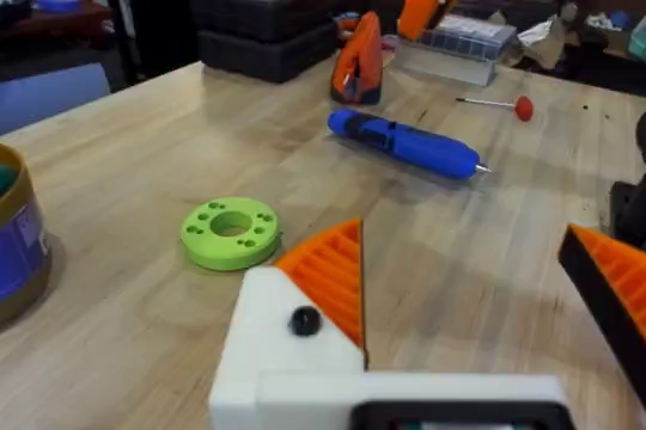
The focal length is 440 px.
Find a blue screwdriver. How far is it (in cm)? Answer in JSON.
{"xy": [407, 141], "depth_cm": 53.3}
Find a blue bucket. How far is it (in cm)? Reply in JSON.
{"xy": [5, 258], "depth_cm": 29.5}
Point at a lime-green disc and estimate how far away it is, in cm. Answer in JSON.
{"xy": [230, 231], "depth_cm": 42.4}
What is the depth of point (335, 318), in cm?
14.4
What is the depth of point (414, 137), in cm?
53.3
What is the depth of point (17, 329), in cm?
32.1
